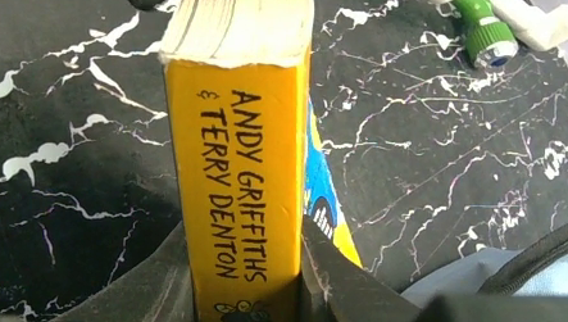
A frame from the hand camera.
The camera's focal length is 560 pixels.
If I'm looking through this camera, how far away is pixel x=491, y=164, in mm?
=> 451 millimeters
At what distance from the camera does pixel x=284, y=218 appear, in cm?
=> 9.5 centimeters
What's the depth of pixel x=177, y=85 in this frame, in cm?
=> 7.9 centimeters
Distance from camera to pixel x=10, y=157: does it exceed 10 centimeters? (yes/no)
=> Yes
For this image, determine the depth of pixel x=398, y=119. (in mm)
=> 390 millimeters
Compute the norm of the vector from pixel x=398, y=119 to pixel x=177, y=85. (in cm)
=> 32.5 centimeters
